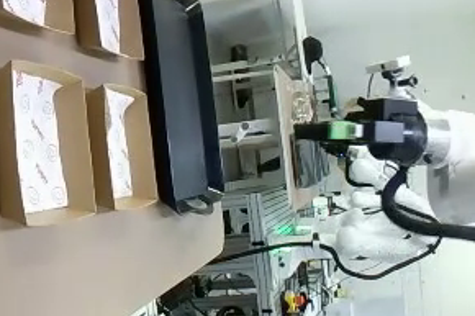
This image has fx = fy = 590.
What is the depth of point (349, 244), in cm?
246.3
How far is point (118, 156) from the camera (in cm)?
74.0
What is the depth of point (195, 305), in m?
2.689
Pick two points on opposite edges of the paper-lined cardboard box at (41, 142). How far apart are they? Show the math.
Physical size: about 15.8 cm
Opposite edges: (35, 64), (49, 224)
Apparent size = sqrt((49 - 35)^2 + (224 - 64)^2) = 161 px
